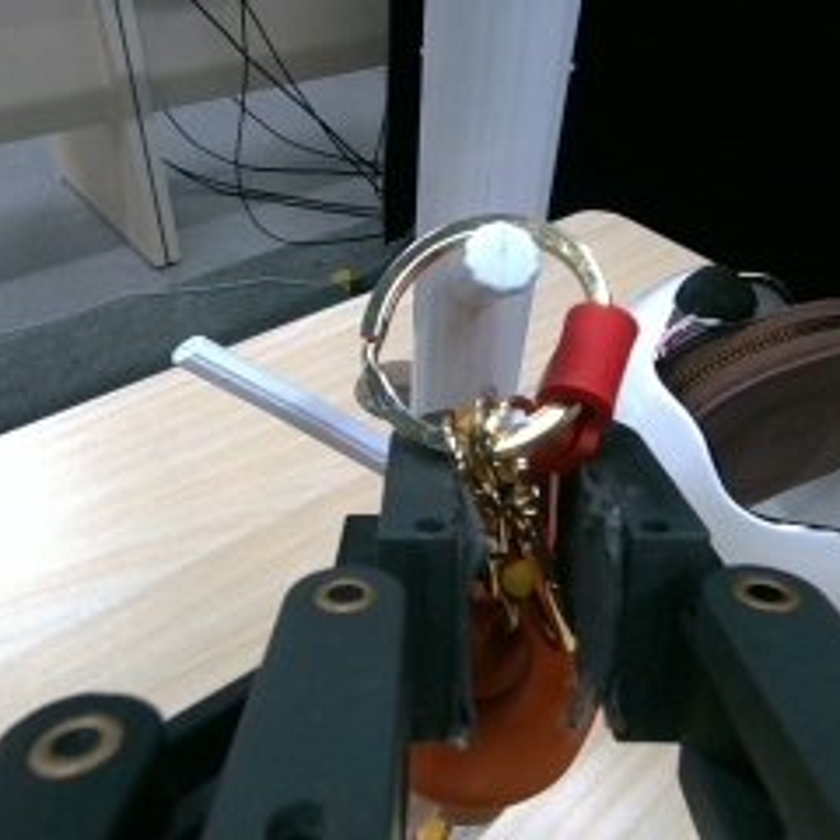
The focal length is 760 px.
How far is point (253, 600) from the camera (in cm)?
29.3
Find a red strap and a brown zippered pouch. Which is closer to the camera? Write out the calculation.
Red strap: at (600, 330), depth ~ 10.0 cm
Brown zippered pouch: at (785, 379), depth ~ 23.8 cm
Compare the depths: 10.0 < 23.8
Closer to the camera: red strap
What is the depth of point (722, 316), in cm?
24.4
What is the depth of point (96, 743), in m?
0.058
